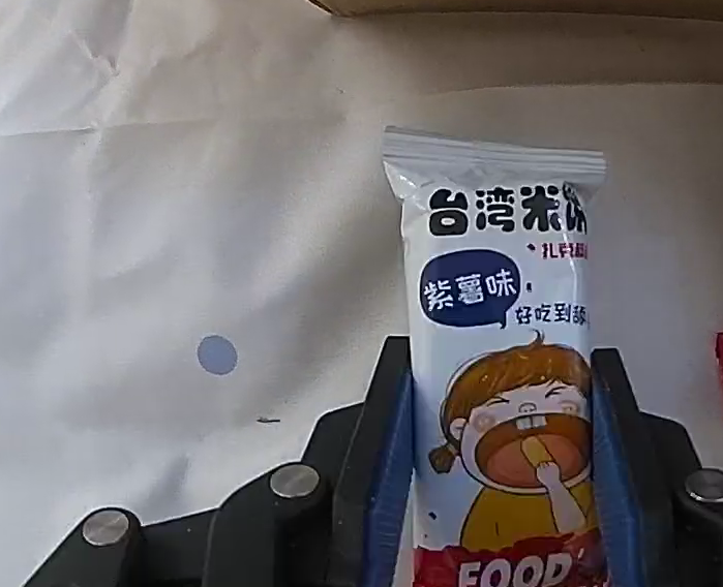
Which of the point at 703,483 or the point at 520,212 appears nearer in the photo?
the point at 703,483

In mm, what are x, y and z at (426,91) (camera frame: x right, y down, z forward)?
(16, -53, 161)

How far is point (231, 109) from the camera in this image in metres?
0.167

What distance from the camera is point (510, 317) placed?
0.351 ft

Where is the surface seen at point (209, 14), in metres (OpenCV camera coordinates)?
(-0.048, -0.079, 0.172)

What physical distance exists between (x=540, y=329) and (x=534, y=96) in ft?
0.258

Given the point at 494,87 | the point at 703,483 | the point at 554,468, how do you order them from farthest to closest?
the point at 494,87
the point at 554,468
the point at 703,483

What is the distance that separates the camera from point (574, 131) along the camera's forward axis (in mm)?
155

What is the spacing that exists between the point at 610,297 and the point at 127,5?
0.166 meters

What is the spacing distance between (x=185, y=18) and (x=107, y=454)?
0.125 meters

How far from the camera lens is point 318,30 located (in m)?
0.167

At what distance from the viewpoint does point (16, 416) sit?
0.545 ft

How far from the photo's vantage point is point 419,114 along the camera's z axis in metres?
0.161

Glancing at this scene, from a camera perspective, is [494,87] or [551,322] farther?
[494,87]

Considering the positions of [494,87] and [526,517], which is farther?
[494,87]

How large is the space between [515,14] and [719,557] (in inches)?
5.75

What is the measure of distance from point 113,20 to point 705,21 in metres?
0.181

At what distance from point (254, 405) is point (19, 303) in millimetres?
77

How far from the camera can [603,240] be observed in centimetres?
15.2

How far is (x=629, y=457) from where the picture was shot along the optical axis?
8.4 centimetres

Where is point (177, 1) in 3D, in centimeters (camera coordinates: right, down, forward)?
(-6.0, -8.5, 17.4)

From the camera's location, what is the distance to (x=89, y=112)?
0.171 meters

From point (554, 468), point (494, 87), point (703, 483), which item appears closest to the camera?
point (703, 483)
